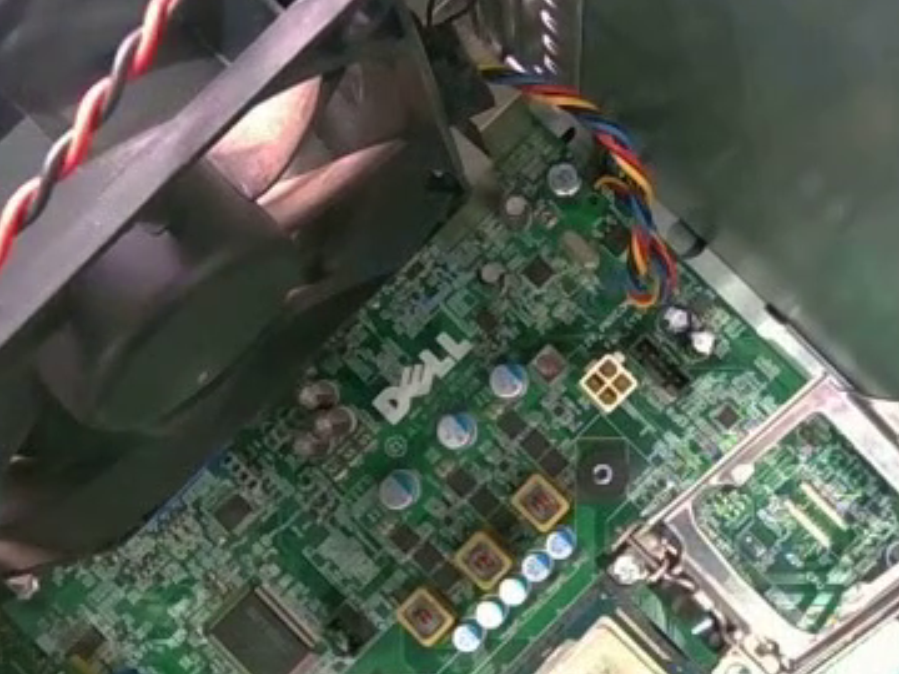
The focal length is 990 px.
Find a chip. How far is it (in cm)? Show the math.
Location: (260, 632)
Endpoints: (240, 667), (293, 614)
Span in pixels = √((293 − 240)² + (667 − 614)²) = 75 px
True span ≈ 1.7 cm
Distance = focal length × true span / span in pixels = 990 × 1.7 / 75 = 22.4 cm
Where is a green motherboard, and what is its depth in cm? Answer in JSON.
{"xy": [370, 615], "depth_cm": 23.2}
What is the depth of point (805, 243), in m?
0.191
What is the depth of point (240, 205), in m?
0.132
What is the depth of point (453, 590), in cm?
23.2
